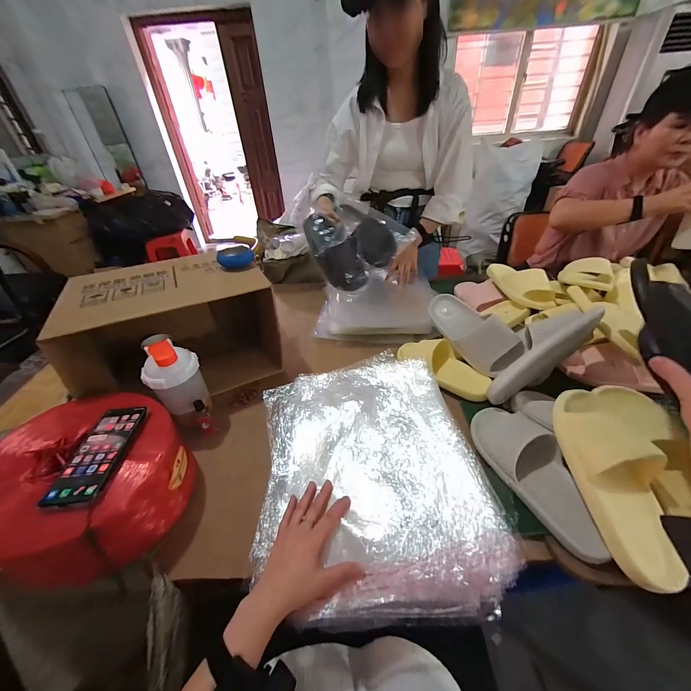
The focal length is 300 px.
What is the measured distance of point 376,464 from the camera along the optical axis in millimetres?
511

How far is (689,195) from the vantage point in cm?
86.9

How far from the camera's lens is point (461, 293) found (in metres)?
0.998

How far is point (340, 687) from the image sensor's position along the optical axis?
1.392 feet

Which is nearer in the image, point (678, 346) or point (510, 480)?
point (678, 346)

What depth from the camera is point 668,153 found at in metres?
1.031

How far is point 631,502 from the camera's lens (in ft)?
1.369

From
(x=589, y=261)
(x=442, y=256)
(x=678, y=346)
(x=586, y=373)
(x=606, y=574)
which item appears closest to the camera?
(x=678, y=346)

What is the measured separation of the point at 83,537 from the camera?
37.4 centimetres

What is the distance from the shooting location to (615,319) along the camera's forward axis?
64.1 centimetres

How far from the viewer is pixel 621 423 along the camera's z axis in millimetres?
466

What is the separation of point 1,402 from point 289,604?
85.7cm

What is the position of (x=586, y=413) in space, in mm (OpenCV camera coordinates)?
(394, 110, 482)

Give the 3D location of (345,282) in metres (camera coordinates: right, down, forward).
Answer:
(-0.001, -0.184, 0.870)

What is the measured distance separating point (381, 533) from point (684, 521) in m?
0.336

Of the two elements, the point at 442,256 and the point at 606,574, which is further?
the point at 442,256

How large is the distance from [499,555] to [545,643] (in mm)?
829

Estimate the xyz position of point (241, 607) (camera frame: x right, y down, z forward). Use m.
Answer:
(-0.127, 0.321, 0.362)

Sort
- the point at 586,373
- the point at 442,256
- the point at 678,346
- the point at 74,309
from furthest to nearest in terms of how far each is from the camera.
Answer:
the point at 442,256
the point at 586,373
the point at 74,309
the point at 678,346

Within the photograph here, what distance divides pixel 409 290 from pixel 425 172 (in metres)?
0.401

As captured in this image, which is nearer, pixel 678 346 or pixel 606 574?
pixel 678 346

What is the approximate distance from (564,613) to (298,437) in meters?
1.012

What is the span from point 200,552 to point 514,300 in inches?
34.70
